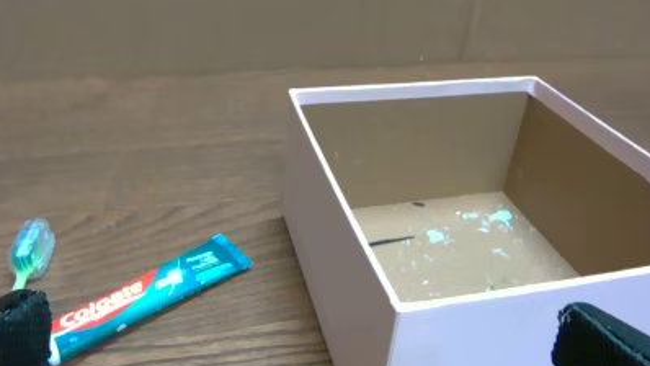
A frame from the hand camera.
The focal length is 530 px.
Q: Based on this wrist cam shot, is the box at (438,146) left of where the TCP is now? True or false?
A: False
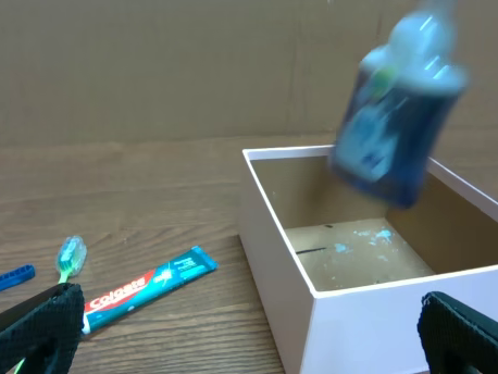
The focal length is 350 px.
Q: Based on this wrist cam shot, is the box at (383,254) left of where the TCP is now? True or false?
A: False
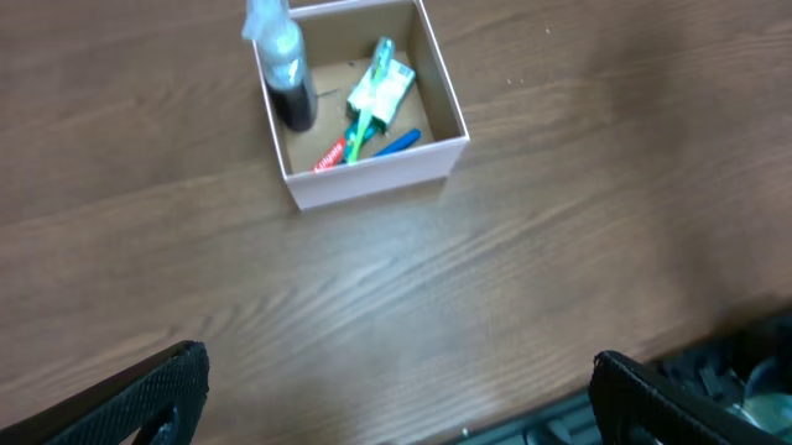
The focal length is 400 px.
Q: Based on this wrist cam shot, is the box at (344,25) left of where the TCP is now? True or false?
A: True
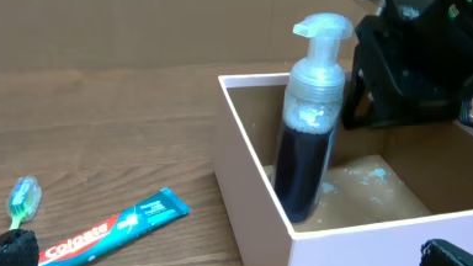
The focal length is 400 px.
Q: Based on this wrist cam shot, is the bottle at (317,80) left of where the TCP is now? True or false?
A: False
